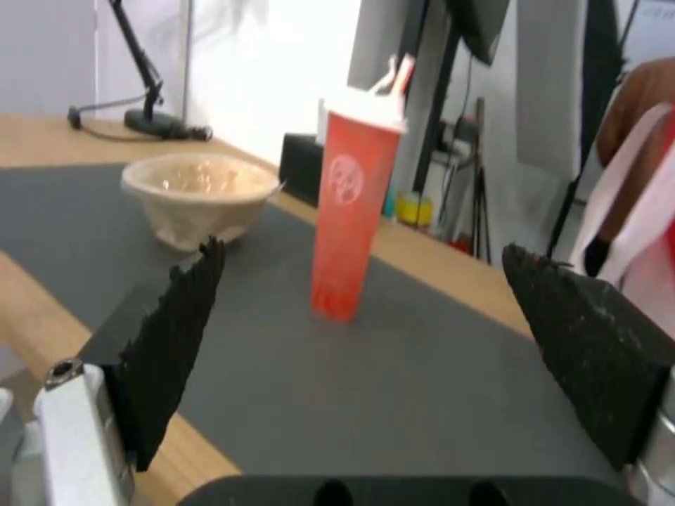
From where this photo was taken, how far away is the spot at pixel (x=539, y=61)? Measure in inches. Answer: 58
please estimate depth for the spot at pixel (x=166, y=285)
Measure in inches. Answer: 4
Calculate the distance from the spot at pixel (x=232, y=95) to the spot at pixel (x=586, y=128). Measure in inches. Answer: 54
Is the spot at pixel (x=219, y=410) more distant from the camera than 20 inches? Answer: no
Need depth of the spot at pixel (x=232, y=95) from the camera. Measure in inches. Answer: 38
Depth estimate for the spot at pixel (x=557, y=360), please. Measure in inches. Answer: 4
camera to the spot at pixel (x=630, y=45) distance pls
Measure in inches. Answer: 74
